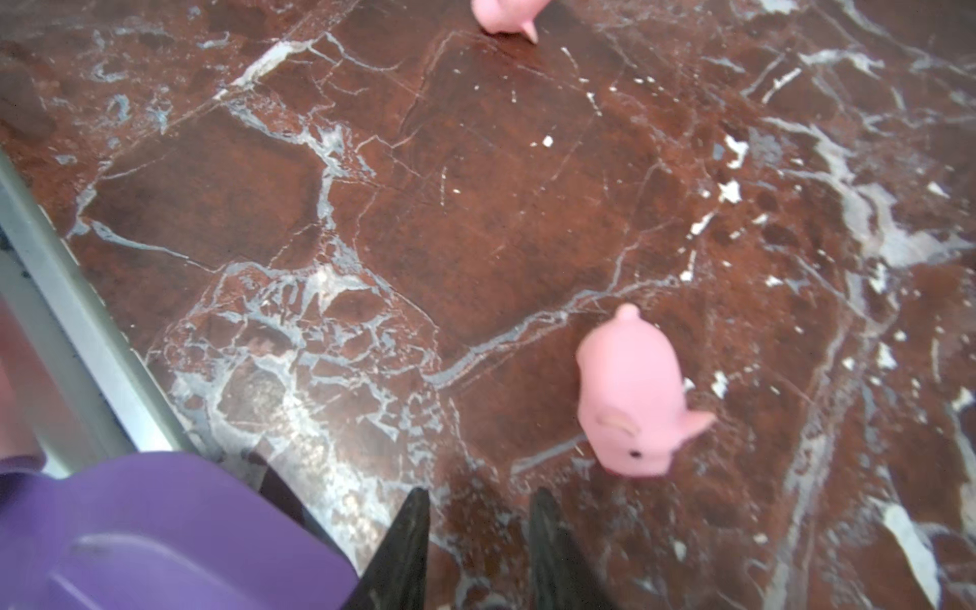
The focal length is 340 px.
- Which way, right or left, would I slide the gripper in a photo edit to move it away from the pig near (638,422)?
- Left
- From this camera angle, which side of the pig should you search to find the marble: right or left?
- Left
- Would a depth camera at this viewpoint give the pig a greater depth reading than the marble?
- No
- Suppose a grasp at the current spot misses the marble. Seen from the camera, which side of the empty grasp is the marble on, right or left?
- Left
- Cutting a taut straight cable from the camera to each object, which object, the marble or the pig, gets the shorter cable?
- The pig
